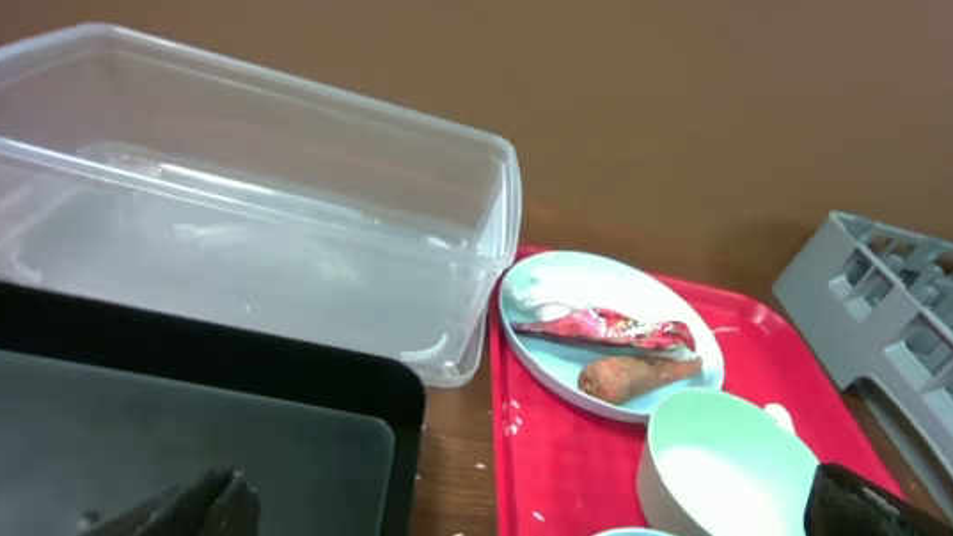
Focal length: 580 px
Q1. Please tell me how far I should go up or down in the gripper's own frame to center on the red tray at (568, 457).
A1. Down: 177 mm

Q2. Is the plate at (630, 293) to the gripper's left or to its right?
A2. Right

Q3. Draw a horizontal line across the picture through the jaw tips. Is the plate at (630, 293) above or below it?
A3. Above

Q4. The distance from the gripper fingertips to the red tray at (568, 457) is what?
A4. 271 mm

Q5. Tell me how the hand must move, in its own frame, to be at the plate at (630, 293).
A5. Right: 88 mm, down: 157 mm and forward: 388 mm

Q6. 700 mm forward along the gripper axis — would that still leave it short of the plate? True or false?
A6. False

